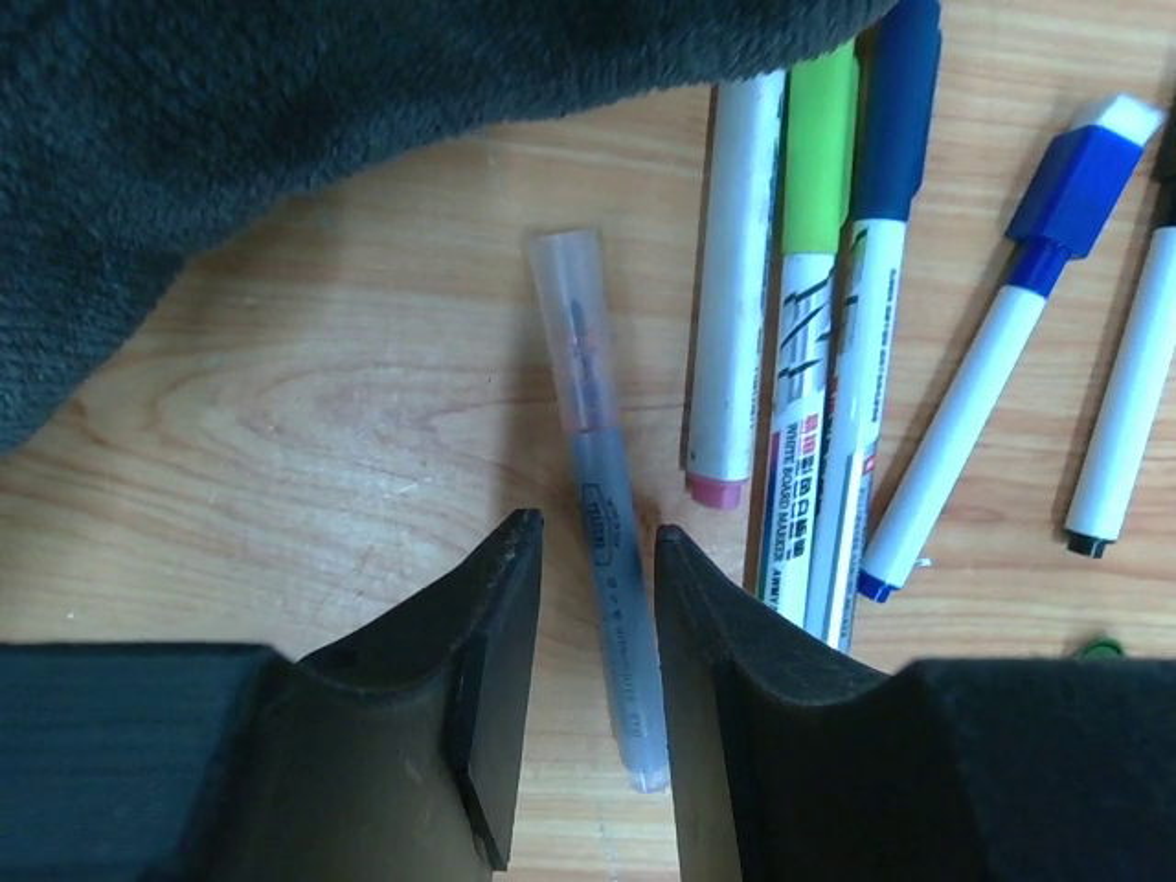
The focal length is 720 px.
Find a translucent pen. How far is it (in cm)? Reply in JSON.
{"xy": [565, 258], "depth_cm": 13.9}
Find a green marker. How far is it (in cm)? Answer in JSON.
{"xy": [822, 87], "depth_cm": 13.7}
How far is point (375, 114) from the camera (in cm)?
8.9
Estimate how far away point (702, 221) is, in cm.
14.8
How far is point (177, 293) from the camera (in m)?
0.143
